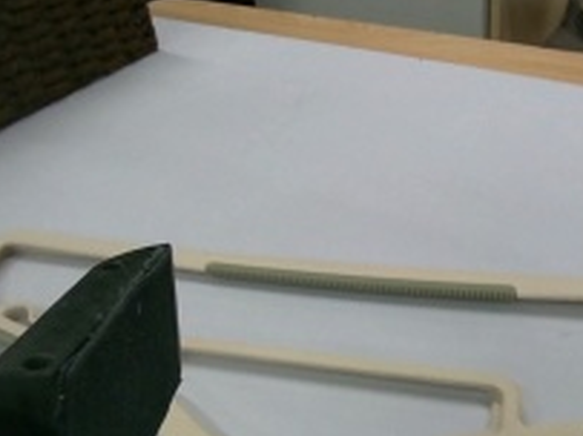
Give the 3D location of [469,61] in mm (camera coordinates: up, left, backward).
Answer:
(129, -147, -506)

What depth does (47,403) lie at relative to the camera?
6.6 cm

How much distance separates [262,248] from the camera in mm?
329

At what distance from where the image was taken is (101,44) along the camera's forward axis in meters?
0.527

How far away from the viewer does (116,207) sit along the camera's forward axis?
1.249 feet

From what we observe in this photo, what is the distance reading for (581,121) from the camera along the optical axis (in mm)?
374

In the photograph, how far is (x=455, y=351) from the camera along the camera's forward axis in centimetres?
25.5

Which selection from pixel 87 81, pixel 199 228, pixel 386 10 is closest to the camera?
pixel 199 228

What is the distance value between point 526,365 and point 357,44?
39.1 centimetres

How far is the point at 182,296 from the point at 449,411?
5.57 inches

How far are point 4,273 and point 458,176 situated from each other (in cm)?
25.4

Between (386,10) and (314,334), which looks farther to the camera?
(386,10)

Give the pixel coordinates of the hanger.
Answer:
[389, 371]

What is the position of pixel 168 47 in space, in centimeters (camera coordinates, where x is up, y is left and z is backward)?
(15.3, 10.9, -57.8)

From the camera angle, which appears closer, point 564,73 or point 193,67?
point 564,73

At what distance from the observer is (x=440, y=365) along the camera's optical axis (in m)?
0.250

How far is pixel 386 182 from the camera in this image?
0.358 meters

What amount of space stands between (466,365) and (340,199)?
0.134m
